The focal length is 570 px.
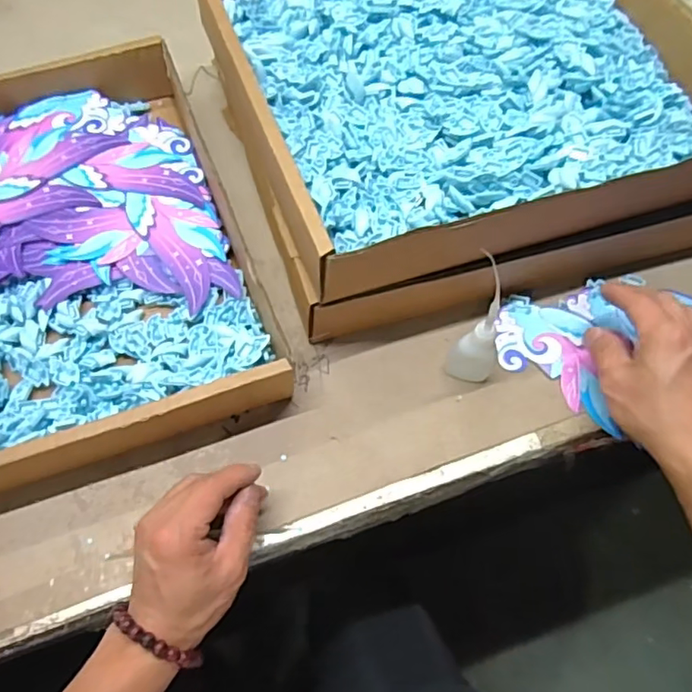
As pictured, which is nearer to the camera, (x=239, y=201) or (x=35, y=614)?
(x=35, y=614)

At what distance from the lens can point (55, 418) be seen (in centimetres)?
39.5

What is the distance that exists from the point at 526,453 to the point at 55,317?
1.274ft

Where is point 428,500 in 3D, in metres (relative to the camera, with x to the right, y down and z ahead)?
(0.060, 0.119, 0.428)

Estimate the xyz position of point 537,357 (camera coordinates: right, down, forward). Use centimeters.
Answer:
(15.1, 1.3, 47.8)

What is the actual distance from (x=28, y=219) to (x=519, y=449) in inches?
17.57

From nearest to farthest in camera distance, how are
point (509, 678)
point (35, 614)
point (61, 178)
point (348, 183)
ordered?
point (35, 614) < point (348, 183) < point (61, 178) < point (509, 678)

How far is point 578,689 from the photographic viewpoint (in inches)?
39.13

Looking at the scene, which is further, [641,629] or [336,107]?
[641,629]

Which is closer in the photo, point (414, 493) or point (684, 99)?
point (414, 493)

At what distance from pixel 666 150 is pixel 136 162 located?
0.438 m

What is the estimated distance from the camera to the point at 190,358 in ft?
1.441

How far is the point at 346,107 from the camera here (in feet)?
1.639

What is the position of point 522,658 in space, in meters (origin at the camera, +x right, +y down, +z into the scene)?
(0.306, 0.557, 0.993)

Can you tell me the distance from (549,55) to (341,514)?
419mm

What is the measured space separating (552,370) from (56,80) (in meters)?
0.519

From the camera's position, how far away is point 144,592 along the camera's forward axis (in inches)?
12.70

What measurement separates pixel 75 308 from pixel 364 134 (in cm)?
27.7

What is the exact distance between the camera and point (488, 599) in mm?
1002

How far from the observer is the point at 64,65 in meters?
0.535

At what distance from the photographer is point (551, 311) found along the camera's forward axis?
0.497 metres

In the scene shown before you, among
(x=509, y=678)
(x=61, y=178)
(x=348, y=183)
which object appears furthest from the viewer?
(x=509, y=678)

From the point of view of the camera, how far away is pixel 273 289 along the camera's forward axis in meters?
0.501
